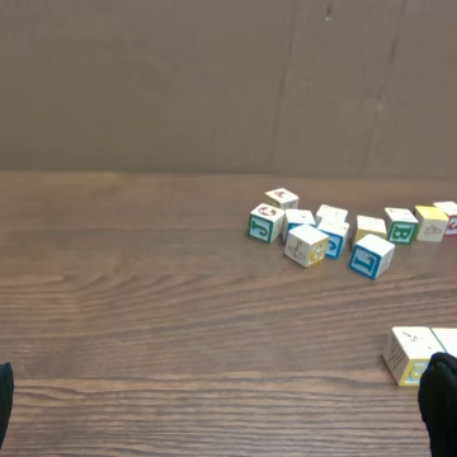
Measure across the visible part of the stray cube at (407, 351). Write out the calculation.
True size ≈ 4.3 cm
Endpoints: (392, 374), (425, 327)
Apparent size = √((425 − 392)² + (374 − 327)²) = 57 px
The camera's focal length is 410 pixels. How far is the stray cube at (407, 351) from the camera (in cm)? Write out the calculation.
Depth = focal length × true size / apparent size = 410 × 4.3 / 57 = 30.9 cm
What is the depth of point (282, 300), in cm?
37.5
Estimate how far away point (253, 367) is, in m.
0.308
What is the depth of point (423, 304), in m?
0.382
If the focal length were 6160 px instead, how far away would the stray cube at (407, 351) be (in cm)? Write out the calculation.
Depth = focal length × true size / apparent size = 6160 × 4.3 / 57 = 464.7 cm
